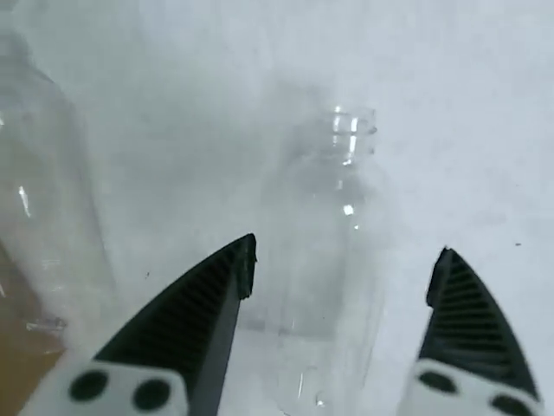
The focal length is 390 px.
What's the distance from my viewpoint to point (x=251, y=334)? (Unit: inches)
roughly 7.0 inches
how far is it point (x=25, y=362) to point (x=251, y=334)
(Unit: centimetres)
roughly 9.8 centimetres
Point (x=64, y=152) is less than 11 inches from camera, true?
yes
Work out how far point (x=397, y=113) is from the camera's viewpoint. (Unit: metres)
roughly 0.135 metres
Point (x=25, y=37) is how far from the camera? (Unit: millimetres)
roughly 132 millimetres
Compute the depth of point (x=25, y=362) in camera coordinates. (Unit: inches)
roughly 6.6 inches
